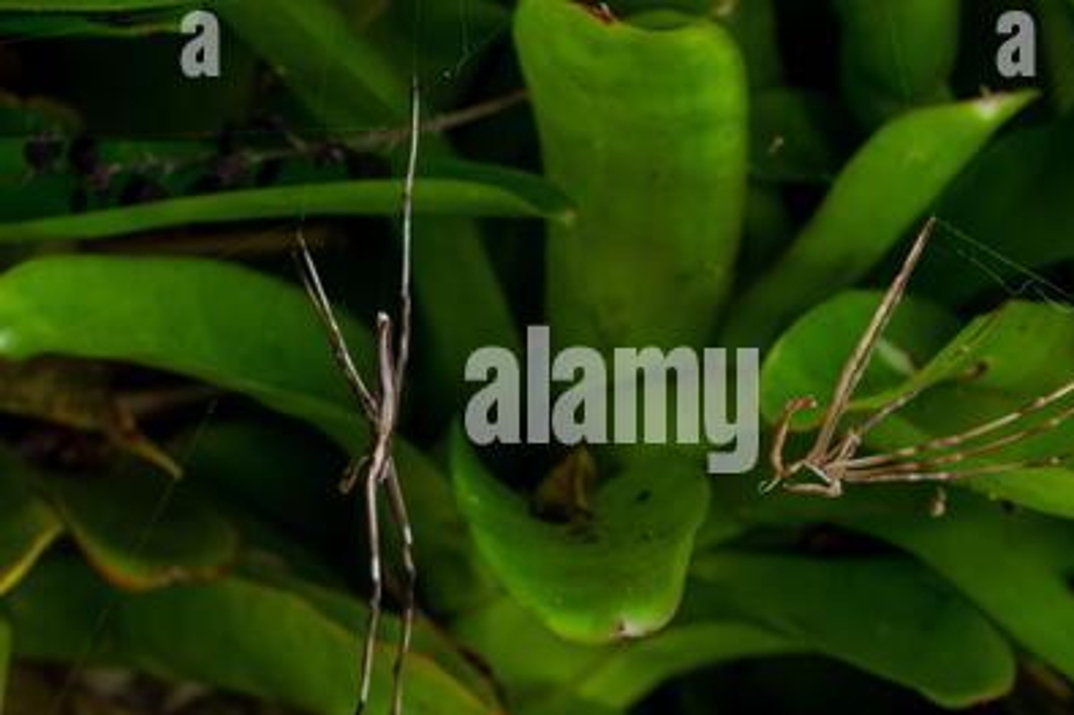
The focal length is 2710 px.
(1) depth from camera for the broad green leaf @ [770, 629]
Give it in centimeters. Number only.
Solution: 41.7
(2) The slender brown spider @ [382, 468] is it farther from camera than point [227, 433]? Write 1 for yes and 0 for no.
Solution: 0
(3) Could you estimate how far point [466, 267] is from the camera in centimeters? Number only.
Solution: 39.9
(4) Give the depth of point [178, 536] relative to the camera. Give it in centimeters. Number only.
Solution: 40.0
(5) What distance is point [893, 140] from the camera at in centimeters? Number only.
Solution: 37.6
